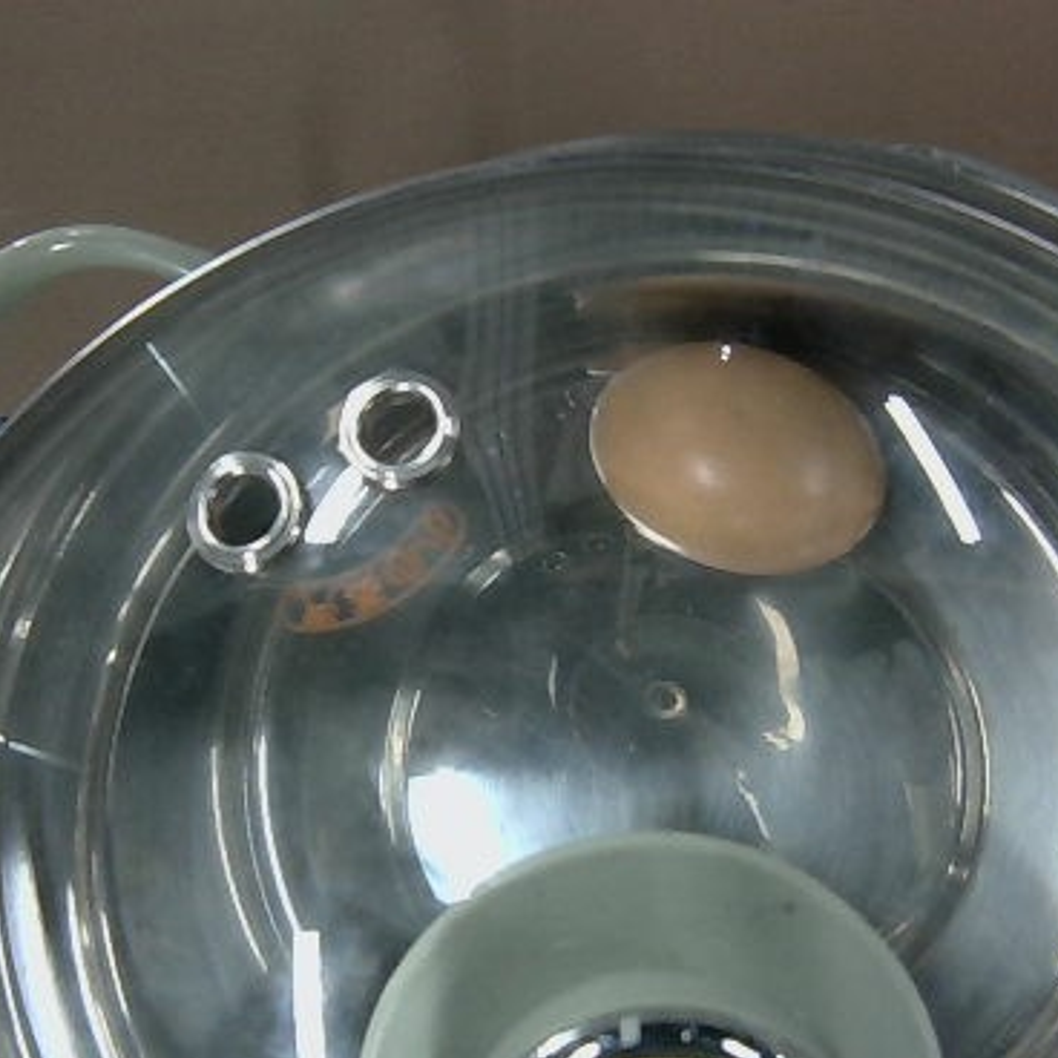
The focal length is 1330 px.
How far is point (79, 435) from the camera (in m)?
0.200
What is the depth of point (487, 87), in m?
0.314
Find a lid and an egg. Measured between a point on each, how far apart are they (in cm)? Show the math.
Lid: pixel (58, 863), depth ≈ 22.4 cm
Egg: pixel (734, 455), depth ≈ 24.4 cm
Difference across the image ≈ 13.7 cm
Depth difference = 24.4 − 22.4 = 2.0 cm
Total distance = √(difference across the image² + depth difference²) = √(13.7² + 2.0²) = 13.8 cm
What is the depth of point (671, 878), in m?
0.168
